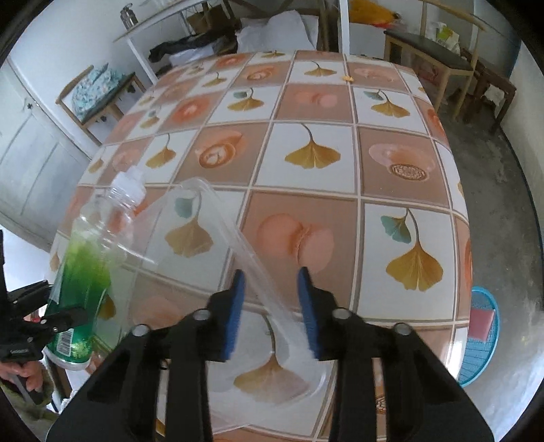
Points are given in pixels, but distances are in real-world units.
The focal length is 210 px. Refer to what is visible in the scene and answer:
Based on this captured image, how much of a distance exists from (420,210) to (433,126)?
0.465ft

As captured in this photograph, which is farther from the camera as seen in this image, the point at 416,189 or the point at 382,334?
the point at 416,189

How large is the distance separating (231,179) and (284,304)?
0.126 metres

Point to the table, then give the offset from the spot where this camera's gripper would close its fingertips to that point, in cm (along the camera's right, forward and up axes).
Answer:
[306, 102], offset (4.6, 10.5, 19.4)

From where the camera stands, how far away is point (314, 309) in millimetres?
82

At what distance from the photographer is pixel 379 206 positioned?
0.157 metres

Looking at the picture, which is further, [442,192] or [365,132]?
[365,132]

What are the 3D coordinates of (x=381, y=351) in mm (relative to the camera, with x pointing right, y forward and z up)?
(43, 62, -49)

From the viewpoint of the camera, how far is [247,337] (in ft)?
0.442

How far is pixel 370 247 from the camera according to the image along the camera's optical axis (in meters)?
0.145

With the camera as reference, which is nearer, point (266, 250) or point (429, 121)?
point (266, 250)

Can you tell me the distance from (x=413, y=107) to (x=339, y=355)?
30.3 cm

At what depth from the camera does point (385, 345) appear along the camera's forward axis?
0.204ft

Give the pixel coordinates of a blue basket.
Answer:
(483, 333)

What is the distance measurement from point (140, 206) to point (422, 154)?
32.1 centimetres

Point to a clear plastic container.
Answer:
(238, 252)

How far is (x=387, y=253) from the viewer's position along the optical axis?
5.50 inches

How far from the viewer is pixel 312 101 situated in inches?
9.17

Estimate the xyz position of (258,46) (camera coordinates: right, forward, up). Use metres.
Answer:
(-0.066, 0.907, 1.060)

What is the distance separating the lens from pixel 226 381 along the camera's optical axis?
0.121 metres
